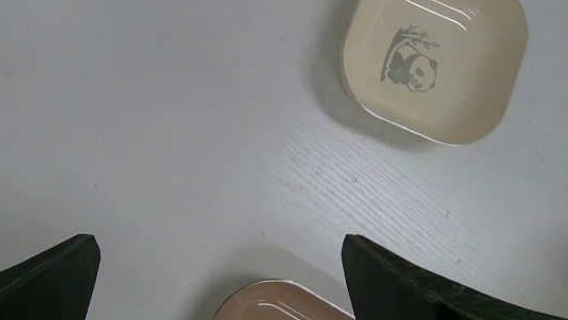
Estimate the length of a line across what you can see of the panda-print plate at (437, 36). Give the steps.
Actual span ≈ 14.2 cm
Opposite edges: (355, 14), (515, 78)
Span in pixels = √((515 - 355)² + (78 - 14)²) = 172 px
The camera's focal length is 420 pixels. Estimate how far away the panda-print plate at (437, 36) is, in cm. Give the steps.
Distance = focal length × actual span / span in pixels = 420 × 14.2 / 172 = 34.7 cm
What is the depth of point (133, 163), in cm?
32.8
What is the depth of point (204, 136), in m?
0.334
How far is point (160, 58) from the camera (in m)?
0.332
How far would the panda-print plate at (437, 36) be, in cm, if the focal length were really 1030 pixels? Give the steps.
Distance = focal length × actual span / span in pixels = 1030 × 14.2 / 172 = 85.0 cm
